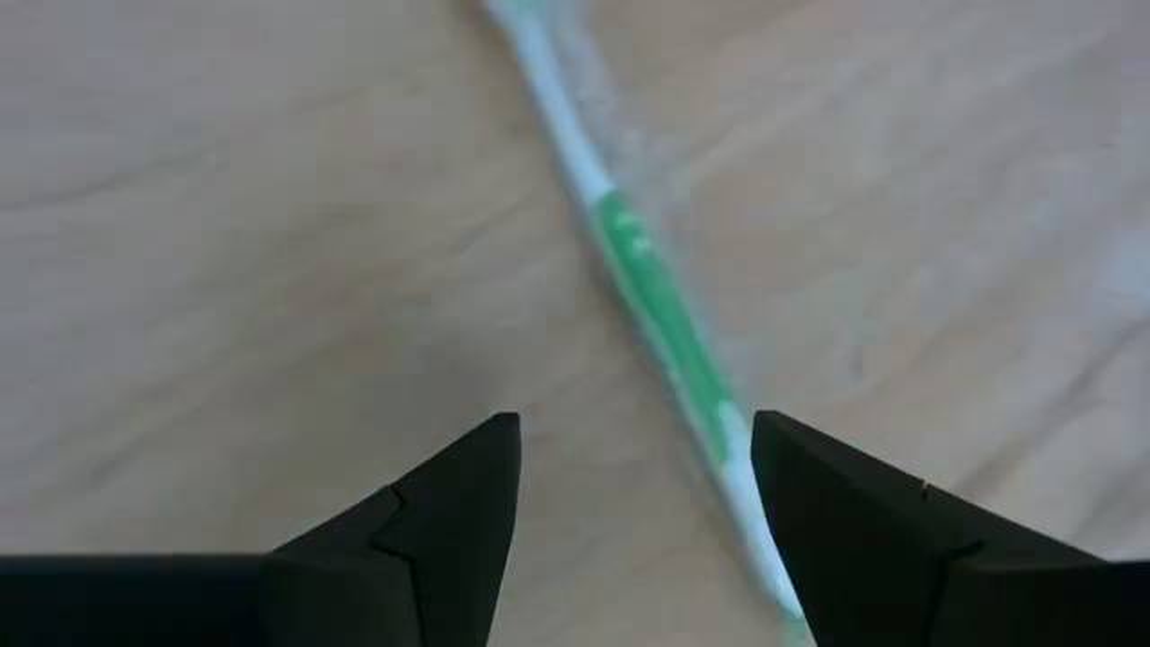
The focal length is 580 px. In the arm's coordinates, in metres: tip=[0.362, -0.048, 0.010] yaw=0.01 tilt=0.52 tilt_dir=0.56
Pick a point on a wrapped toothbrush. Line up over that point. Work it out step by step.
Wrapped toothbrush: at (640, 286)
Spot straight below the gripper: (594, 413)
Offset right in the image ≈ 0.010 m
Offset up in the image ≈ 0.027 m
Image right, in the arm's axes = (cos(yaw), sin(yaw)) = (cos(0.01), sin(0.01)) = (1.000, 0.010)
Image up, in the arm's axes = (-sin(yaw), cos(yaw)) = (-0.010, 1.000)
Move = offset right · image right + offset up · image up = 0.010 · (1.000, 0.010) + 0.027 · (-0.010, 1.000) = (0.010, 0.027) m
Target = tip + move = (0.362, -0.048) + (0.010, 0.027) = (0.372, -0.021) m
Length of the move = √(0.010² + 0.027²) = 0.029 m
Lined up before the move (within 0.02 m)? 0.029 ≥ 0.02, so no
